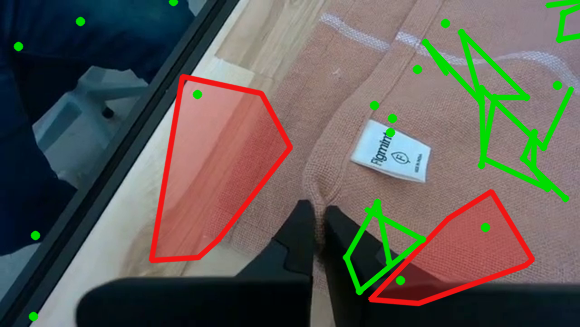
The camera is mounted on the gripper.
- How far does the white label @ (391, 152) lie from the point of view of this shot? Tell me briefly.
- Its depth is about 5.4 in.
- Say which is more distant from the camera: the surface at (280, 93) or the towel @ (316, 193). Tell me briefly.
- The surface at (280, 93) is more distant.
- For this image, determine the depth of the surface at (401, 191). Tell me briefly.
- Estimated at 5.4 in.
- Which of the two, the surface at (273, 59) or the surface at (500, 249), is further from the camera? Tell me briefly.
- It's the surface at (273, 59).
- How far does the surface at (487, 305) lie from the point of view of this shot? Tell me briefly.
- The camera is 1.4 in from the surface at (487, 305).
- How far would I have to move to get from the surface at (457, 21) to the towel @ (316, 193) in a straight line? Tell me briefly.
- Around 5.4 in, point to point.
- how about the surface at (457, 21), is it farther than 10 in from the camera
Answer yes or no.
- No
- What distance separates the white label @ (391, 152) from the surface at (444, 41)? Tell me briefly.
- That's roughly 3.3 in.
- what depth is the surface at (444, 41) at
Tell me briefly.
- Approximately 6.6 in.
